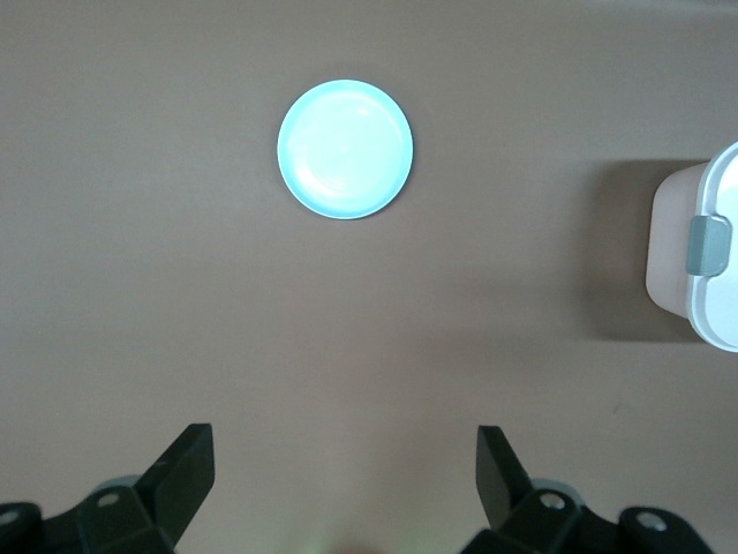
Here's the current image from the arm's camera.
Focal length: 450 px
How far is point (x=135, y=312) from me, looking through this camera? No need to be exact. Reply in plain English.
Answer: I'd estimate 26 inches.
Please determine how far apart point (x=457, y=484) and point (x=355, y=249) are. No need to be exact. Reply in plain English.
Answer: Just about 16 inches.
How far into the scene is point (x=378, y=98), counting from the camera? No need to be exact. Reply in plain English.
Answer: Close to 24 inches.
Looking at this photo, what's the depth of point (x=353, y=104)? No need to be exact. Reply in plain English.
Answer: Point (x=353, y=104) sits about 24 inches away.
